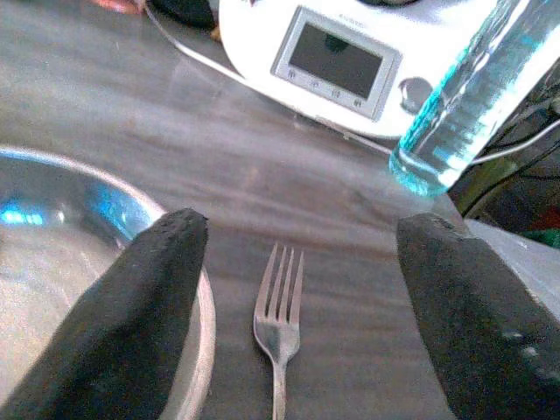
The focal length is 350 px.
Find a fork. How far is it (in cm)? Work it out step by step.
Location: (276, 312)
Opposite edges: (253, 330), (298, 332)
Apparent span = sqrt((298 - 253)^2 + (332 - 330)^2) = 45 px
Actual span ≈ 2.4 cm
Distance = focal length * actual span / apparent span = 350 * 2.4 / 45 = 18.7 cm
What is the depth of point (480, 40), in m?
0.289
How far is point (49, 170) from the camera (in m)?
0.157
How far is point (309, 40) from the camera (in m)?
0.368
